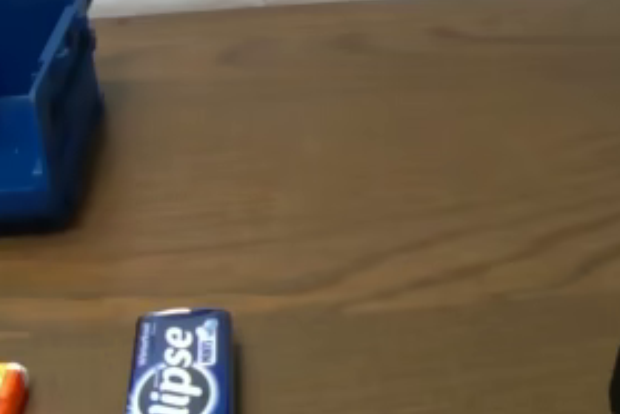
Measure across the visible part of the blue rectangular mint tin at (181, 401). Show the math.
Physical size ≈ 3.9 cm
Edges: (127, 401), (234, 401)
Size in pixels = 234 − 127 = 107 px
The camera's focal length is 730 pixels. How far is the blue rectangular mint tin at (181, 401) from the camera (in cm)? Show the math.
Distance = focal length × physical size ÷ size in pixels = 730 × 3.9 ÷ 107 = 26.6 cm
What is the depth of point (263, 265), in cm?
35.5
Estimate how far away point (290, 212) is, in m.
0.389
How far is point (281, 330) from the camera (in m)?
0.319
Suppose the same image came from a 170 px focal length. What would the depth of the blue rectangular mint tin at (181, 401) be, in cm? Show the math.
Distance = focal length × physical size ÷ size in pixels = 170 × 3.9 ÷ 107 = 6.2 cm
